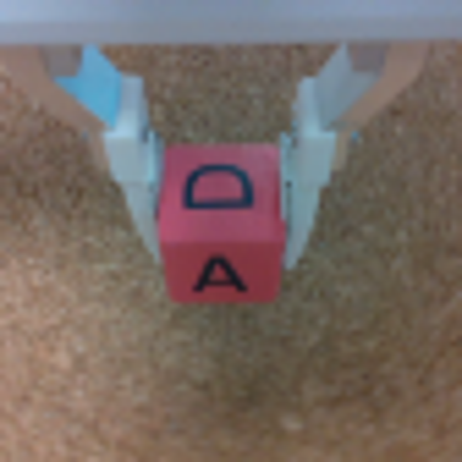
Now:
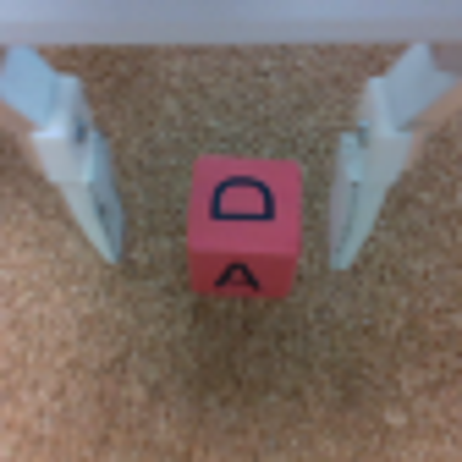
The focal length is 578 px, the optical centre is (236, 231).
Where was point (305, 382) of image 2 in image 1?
[216, 380]
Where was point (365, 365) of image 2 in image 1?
[276, 373]
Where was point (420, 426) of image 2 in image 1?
[314, 436]
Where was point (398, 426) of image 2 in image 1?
[294, 433]
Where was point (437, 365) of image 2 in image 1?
[342, 383]
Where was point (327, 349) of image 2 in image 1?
[243, 353]
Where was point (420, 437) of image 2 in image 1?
[312, 446]
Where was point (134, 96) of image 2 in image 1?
hidden
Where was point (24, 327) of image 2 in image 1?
out of view
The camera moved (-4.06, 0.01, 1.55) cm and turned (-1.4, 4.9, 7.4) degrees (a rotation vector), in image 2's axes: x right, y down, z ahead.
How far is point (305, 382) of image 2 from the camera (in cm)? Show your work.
Match in image 1: (216, 380)
Lens distortion: small
Corrected for the turn = (216, 380) rotated by (1.4, -4.9, -7.4) degrees = (185, 370)
Parallax in x = 185 - 305 = -120 px
Pixels from centre = 185 - 236 = -51 px
Depth = (focal length · move right - pixels from centre · move ahead) / parallax = (578 · (-4.06) - (-51) · 1.55) / (-120) = (-2346.68 - (-79.05)) / (-120) = -2267.63 / (-120) = 18.9 cm
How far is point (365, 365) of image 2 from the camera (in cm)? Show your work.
Match in image 1: (276, 373)
Lens distortion: small
Corrected for the turn = (276, 373) rotated by (1.4, -4.9, -7.4) degrees = (243, 355)
Parallax in x = 243 - 365 = -122 px
Pixels from centre = 243 - 236 = 7 px
Depth = (focal length · move right - pixels from centre · move ahead) / parallax = (578 · (-4.06) - 7 · 1.55) / (-122) = (-2346.68 - 10.85) / (-122) = -2357.53 / (-122) = 19.3 cm
